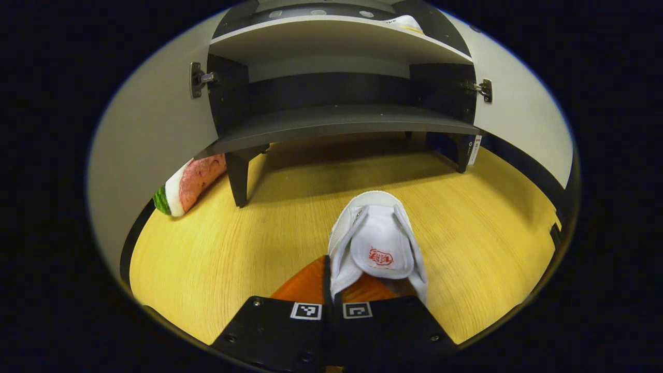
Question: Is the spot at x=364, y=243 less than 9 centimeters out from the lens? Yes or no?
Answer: no

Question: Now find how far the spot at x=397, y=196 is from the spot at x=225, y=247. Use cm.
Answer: Approximately 26.8 centimeters.

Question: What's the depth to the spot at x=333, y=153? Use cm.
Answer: The depth is 38.1 centimeters.

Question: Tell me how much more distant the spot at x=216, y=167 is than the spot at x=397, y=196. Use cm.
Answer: My estimate is 5.3 centimeters.

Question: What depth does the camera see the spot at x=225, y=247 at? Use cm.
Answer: That's 17.7 centimeters.

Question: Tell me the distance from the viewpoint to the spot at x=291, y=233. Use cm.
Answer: Depth: 20.0 centimeters.

